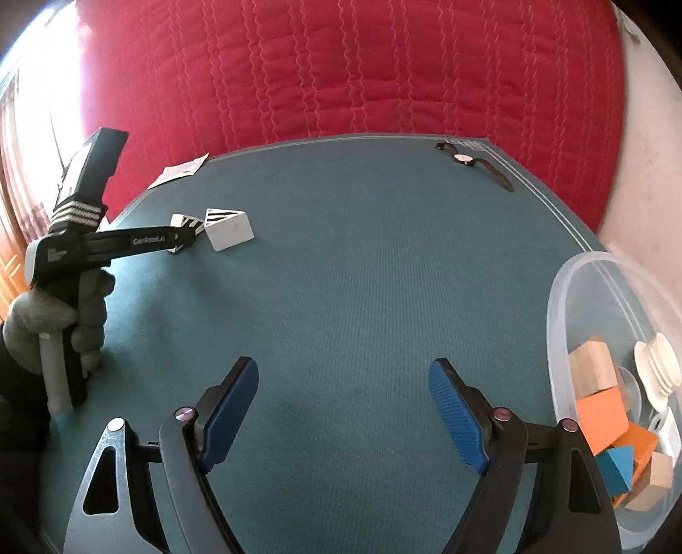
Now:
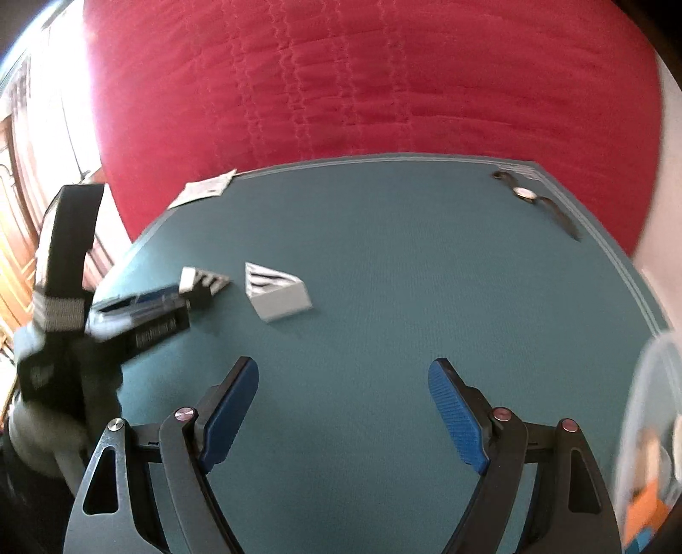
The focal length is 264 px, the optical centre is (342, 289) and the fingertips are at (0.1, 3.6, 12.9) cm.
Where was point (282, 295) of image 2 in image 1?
[229, 225]
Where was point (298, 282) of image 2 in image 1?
[241, 213]
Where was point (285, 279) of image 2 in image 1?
[233, 213]
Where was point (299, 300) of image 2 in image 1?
[244, 231]
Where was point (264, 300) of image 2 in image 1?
[215, 230]
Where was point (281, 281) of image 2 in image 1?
[230, 215]
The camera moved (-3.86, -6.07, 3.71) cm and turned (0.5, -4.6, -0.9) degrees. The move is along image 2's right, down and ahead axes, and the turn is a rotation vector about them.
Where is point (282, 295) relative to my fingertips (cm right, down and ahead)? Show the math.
Match in image 1: (229, 225)
Lens distortion: too large to triangulate
Depth ≈ 18.9 cm
Right of the camera = (x − centre x) × depth ÷ focal length = (282 − 342) × 18.9 ÷ 264 = -4.3 cm
Down from the camera = (y − centre y) × depth ÷ focal length = (295 − 289) × 18.9 ÷ 264 = 0.4 cm
Offset = (right, down, depth) − fingertips = (-4.3, 0.4, 18.9) − (0.1, 3.6, 12.9) = (-4.4, -3.2, 6.0) cm
Would closing now pinch that exact spot? no
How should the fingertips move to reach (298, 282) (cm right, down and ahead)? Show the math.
Match in image 1: (241, 213)
Lens distortion: too large to triangulate
Depth ≈ 18.5 cm
Right of the camera = (x − centre x) × depth ÷ focal length = (298 − 342) × 18.5 ÷ 264 = -3.1 cm
Down from the camera = (y − centre y) × depth ÷ focal length = (282 − 289) × 18.5 ÷ 264 = -0.5 cm
Offset = (right, down, depth) − fingertips = (-3.1, -0.5, 18.5) − (0.1, 3.6, 12.9) = (-3.2, -4.1, 5.6) cm
Would closing now pinch that exact spot? no
